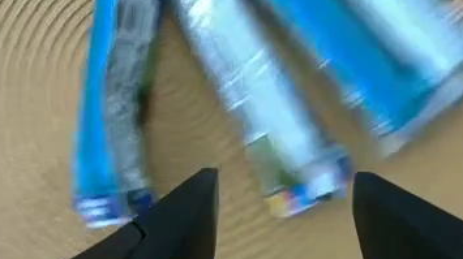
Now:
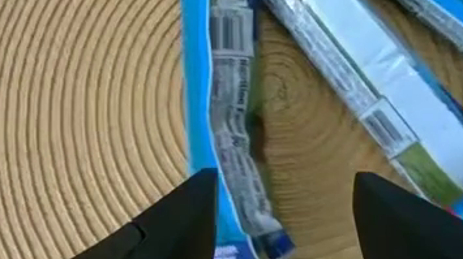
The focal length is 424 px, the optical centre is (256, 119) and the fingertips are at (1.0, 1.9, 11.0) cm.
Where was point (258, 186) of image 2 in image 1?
[135, 150]
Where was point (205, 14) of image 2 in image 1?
out of view
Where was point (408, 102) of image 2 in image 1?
[268, 100]
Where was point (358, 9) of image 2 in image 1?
[243, 21]
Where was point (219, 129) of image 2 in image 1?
[110, 97]
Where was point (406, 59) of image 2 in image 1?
[271, 66]
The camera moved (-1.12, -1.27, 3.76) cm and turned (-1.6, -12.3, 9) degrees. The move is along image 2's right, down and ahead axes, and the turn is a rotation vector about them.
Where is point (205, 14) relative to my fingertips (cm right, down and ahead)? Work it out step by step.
Same point in image 1: out of view, so can't triangulate
Depth by eye ≈ 16.5 cm
Right of the camera = (x − centre x) × depth / focal length = (205 − 256) × 16.5 / 424 = -2.0 cm
Down from the camera = (y − centre y) × depth / focal length = (14 − 119) × 16.5 / 424 = -4.1 cm
Offset = (right, down, depth) − fingertips = (-2.0, -4.1, 16.5) − (1.0, 1.9, 11.0) = (-3.0, -6.0, 5.5) cm
Between the fingers? no
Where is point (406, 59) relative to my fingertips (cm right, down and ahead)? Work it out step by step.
Same point in image 1: (271, 66)
Lens distortion: small
With the camera's turn undone = (271, 66) rotated by (1.6, 12.3, -9) degrees = (354, 43)
Disparity in x = 354 − 406 = -52 px
Pixels from centre = 354 − 256 = 98 px
Depth = (focal length × move right − pixels from centre × move ahead) / disparity = (424 × (-1.12) − 98 × 3.76) / (-52) = (-474.88 − 368.48) / (-52) = -843.36 / (-52) = 16.2 cm
Right of the camera = (x − centre x) × depth / focal length = (406 − 256) × 16.2 / 424 = 5.7 cm
Down from the camera = (y − centre y) × depth / focal length = (59 − 119) × 16.2 / 424 = -2.3 cm
Offset = (right, down, depth) − fingertips = (5.7, -2.3, 16.2) − (1.0, 1.9, 11.0) = (4.7, -4.2, 5.2) cm
Between the fingers? no
